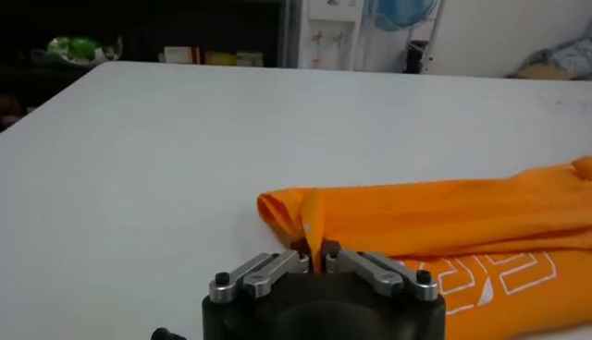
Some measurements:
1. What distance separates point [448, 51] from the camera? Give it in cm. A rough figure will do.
201
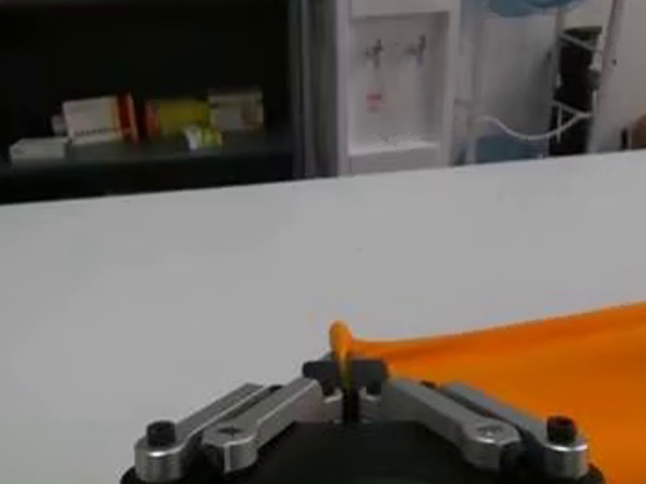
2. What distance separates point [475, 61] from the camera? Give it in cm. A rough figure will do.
156
